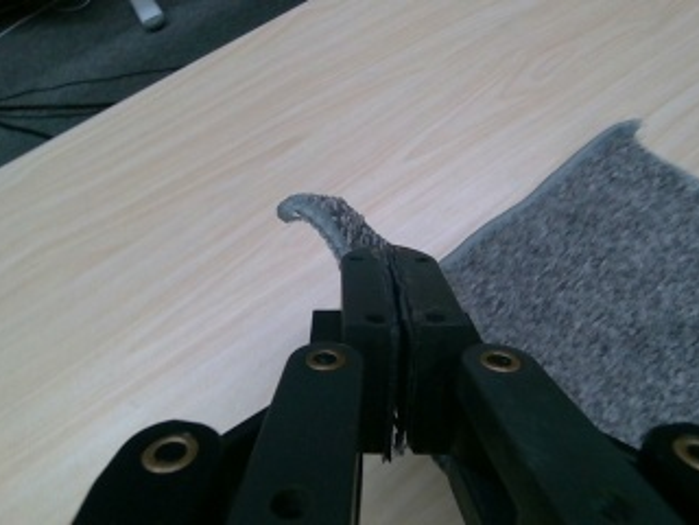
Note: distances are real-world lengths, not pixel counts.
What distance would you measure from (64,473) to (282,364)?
0.110 m

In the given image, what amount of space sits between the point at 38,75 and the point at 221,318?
62.66 inches

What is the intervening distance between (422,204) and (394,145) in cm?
4.6

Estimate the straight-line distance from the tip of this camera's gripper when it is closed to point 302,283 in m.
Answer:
0.134

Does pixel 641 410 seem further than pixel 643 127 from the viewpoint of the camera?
No

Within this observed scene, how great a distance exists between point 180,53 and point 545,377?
154.3 cm

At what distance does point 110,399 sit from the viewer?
8.94 inches

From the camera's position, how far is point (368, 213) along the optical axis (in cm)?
25.9

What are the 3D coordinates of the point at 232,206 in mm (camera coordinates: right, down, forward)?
(-68, -32, 273)

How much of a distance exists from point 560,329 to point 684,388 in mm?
53

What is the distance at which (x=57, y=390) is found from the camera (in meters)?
0.233

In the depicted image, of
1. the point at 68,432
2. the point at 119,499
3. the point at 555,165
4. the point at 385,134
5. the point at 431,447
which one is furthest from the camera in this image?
the point at 385,134

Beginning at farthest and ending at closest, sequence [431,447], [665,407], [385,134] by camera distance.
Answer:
1. [385,134]
2. [665,407]
3. [431,447]

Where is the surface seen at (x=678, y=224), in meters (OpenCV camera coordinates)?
(0.161, -0.019, 0.232)

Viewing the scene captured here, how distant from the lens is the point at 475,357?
7.6 centimetres

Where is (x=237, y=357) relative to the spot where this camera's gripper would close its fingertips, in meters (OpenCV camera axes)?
(-0.063, 0.038, 0.116)

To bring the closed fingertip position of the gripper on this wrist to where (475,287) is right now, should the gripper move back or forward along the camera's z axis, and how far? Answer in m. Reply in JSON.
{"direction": "forward", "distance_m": 0.117}

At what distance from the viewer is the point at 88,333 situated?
0.246m

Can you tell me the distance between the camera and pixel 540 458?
5.5 centimetres

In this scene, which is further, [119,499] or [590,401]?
[590,401]

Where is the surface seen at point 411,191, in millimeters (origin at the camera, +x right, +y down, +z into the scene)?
(34, -39, 262)

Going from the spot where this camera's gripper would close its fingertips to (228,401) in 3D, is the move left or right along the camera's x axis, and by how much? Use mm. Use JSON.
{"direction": "left", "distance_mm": 65}

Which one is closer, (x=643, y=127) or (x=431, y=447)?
(x=431, y=447)

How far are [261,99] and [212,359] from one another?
17.7 centimetres

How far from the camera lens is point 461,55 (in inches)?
12.17

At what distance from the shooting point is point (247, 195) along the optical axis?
0.276m

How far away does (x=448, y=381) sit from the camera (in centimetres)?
8.3
